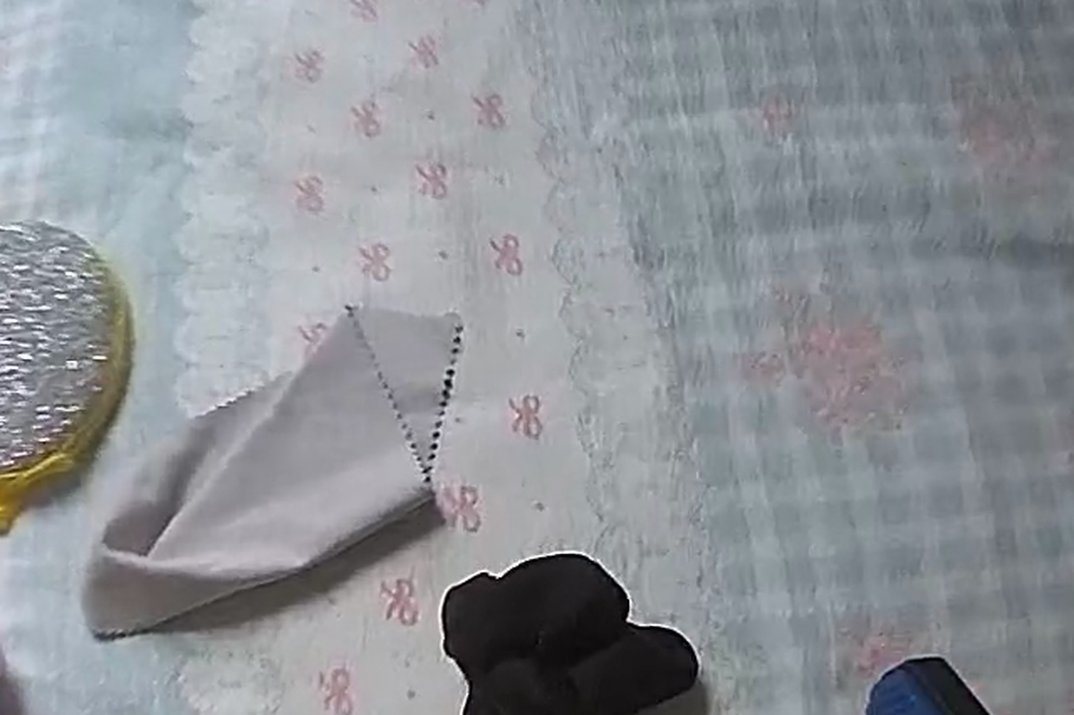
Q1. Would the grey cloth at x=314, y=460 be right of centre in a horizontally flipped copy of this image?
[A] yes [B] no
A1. [A] yes

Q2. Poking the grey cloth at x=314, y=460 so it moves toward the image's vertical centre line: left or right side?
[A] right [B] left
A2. [B] left

